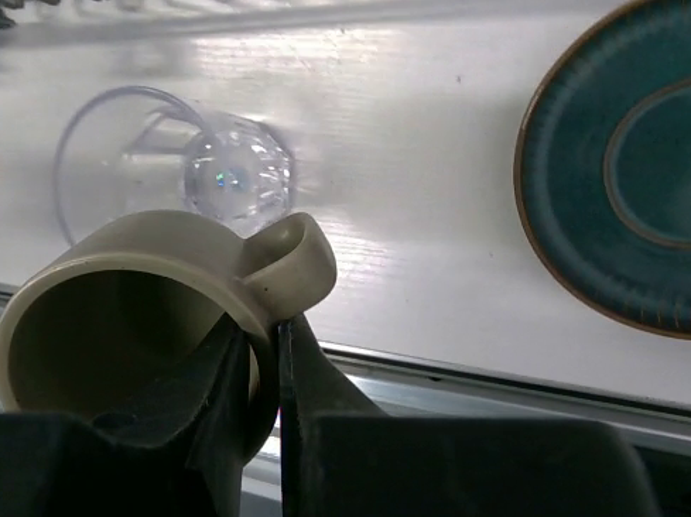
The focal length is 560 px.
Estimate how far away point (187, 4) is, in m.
0.290
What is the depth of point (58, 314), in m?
0.148
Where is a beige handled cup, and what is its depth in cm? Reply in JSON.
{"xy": [126, 325], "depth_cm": 17.2}
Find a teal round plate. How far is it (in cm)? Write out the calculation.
Pixel: (635, 184)
Opposite edges: (620, 9), (620, 319)
Size in the image = 319 − 9 = 310 px
Actual size ≈ 12.6 cm
Distance = focal length × actual size / size in the image = 560 × 12.6 / 310 = 22.8 cm
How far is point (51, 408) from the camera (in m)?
0.142
